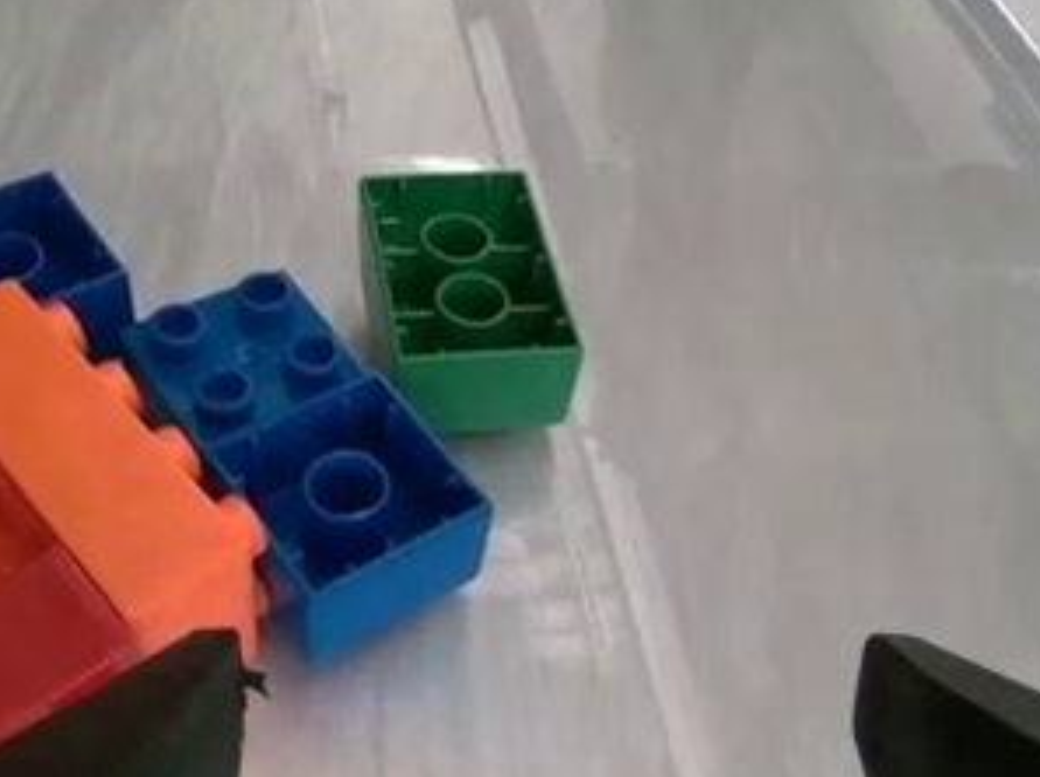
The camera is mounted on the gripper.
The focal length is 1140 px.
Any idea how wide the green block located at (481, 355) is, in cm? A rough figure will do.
3 cm
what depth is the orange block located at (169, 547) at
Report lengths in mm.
149 mm
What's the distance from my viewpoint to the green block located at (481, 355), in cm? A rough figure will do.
19 cm
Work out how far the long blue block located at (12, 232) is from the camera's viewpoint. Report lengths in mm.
196 mm
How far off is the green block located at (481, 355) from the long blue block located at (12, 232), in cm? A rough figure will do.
8 cm
